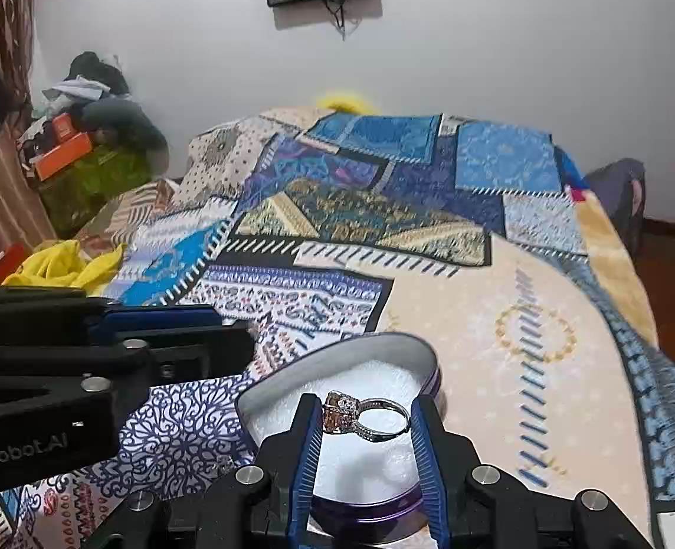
please estimate depth for pixel 590,117 Answer: Looks like 42.7 inches.
i need the depth for pixel 269,91 Answer: Somewhere near 53.9 inches.
Tell me the distance from the viewpoint to pixel 77,159. Answer: 47.8 inches.
Would you say pixel 590,272 or pixel 540,476 is farther from the camera? Answer: Farther: pixel 590,272
Judge whether pixel 177,510 lies more than 5.2 inches away from the camera. Answer: No.
Depth of pixel 130,275 from the viewer? Answer: Estimated at 20.8 inches.
